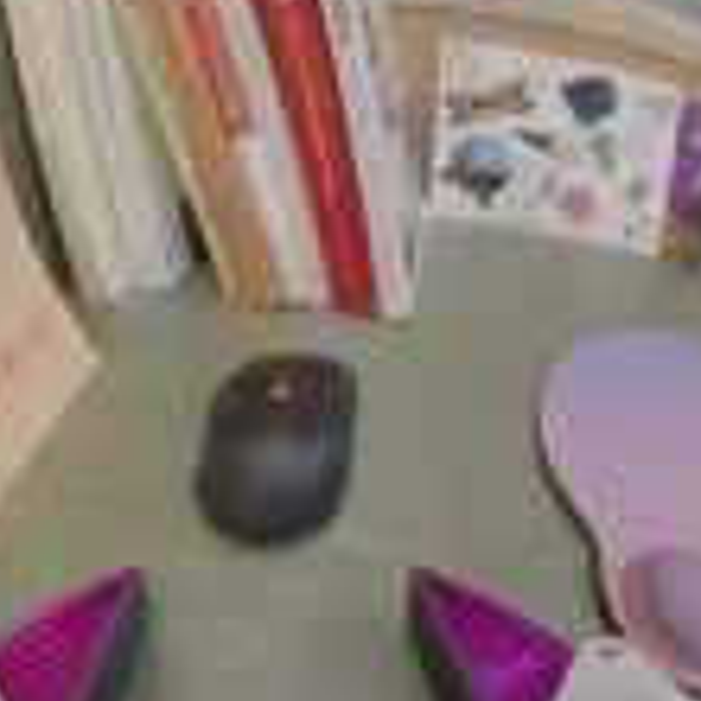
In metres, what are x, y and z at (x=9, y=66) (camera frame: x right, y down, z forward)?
(-0.190, -0.169, 0.248)

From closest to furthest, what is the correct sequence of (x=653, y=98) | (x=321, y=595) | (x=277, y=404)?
(x=321, y=595)
(x=277, y=404)
(x=653, y=98)

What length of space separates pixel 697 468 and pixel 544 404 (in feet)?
0.321

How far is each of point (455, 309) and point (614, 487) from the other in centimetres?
15.9

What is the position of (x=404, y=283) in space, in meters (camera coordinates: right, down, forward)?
(0.033, -0.040, 0.332)

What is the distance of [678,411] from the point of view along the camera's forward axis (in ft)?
0.939

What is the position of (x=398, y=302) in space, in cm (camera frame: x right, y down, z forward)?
(2.9, -2.9, 33.4)

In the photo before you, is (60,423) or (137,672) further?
(60,423)

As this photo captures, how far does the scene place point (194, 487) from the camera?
0.757ft

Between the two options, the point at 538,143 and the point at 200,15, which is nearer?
the point at 200,15

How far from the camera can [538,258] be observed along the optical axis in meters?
0.417

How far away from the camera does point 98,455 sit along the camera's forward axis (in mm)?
251

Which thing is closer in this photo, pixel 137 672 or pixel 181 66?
pixel 137 672

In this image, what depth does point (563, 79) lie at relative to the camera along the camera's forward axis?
38.4cm

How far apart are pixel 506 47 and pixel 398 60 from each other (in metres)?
0.088

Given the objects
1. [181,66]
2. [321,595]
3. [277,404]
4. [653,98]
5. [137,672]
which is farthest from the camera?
[653,98]

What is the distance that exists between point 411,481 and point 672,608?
0.135 metres

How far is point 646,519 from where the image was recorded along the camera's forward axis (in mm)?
228

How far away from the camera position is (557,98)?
39.3 cm

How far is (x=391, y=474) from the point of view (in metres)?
0.253

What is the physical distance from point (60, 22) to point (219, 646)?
32.3 centimetres

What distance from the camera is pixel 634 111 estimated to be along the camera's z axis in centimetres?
38.4

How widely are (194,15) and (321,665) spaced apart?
29.8cm
